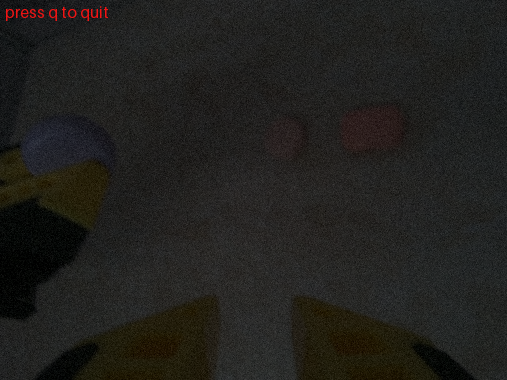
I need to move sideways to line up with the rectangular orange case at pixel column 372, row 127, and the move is 0.117 m right.
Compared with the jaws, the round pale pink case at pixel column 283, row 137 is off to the right.
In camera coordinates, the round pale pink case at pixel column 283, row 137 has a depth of 0.345 m.
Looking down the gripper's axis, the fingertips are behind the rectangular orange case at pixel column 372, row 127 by 0.232 m.
